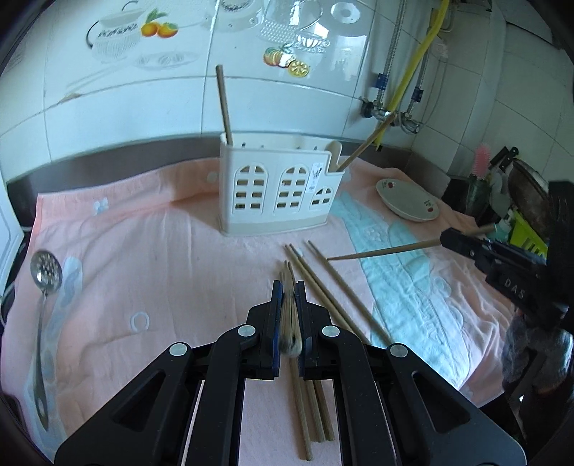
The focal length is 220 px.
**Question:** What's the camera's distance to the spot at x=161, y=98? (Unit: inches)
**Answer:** The estimated depth of the spot at x=161, y=98 from the camera is 11.0in.

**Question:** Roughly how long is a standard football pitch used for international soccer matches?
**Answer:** It is roughly 100 to 110 metres long.

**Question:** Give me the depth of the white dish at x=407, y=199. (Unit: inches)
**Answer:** The distance between the lens and the white dish at x=407, y=199 is 21.4in.

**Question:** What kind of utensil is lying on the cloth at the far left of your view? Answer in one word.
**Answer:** Ladle

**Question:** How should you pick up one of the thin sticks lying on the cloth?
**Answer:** Grip it gently near its middle so it stays balanced and doesn't snap.

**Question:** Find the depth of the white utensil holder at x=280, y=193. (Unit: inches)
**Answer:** The range from the camera to the white utensil holder at x=280, y=193 is 12.3in.

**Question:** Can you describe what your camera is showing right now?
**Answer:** A white perforated basket and several thin sticks are on a pink and blue cloth in front of a tiled wall, with a ladle on the left and black gripper fingers in the foreground.

